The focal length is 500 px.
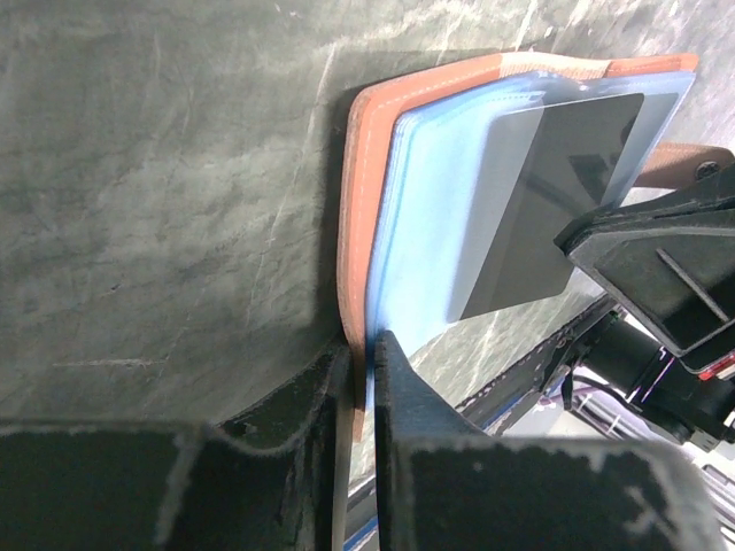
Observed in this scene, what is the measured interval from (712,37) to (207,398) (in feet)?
1.042

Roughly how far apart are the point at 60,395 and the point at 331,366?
0.167ft

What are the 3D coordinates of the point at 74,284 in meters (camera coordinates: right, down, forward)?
(-0.047, 0.001, 0.080)

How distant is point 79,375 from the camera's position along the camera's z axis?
3.56 inches

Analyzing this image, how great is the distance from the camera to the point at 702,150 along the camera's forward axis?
0.649 ft

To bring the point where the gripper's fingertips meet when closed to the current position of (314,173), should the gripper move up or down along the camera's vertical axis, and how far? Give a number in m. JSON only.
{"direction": "up", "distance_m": 0.040}

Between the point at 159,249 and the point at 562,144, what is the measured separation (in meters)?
0.126

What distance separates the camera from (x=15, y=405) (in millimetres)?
84

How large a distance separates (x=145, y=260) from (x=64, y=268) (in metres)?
0.013

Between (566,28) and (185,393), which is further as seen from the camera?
(566,28)

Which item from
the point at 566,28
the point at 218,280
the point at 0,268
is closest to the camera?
the point at 0,268

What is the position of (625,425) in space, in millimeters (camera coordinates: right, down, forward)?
(416, 241, 776)

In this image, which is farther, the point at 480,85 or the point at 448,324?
the point at 448,324

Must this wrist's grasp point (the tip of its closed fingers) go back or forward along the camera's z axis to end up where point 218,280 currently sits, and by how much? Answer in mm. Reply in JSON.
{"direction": "back", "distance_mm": 47}

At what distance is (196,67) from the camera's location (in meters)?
0.075

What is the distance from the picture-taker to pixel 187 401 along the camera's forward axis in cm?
11.6

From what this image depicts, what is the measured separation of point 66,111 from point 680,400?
49.5 cm

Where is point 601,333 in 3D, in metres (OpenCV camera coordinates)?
(0.234, 0.058, 0.484)

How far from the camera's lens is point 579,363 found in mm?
496

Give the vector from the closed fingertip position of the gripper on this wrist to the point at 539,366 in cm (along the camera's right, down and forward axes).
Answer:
(15.0, 6.1, 27.6)

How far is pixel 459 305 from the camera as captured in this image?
0.187 meters

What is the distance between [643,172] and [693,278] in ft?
0.155

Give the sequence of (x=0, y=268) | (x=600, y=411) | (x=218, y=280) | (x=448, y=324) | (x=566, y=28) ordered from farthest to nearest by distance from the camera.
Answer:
(x=600, y=411)
(x=448, y=324)
(x=566, y=28)
(x=218, y=280)
(x=0, y=268)

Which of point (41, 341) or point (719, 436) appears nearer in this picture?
point (41, 341)

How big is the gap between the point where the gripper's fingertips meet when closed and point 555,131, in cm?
8.6

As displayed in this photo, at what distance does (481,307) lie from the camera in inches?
7.81

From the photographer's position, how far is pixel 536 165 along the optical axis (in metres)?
0.156
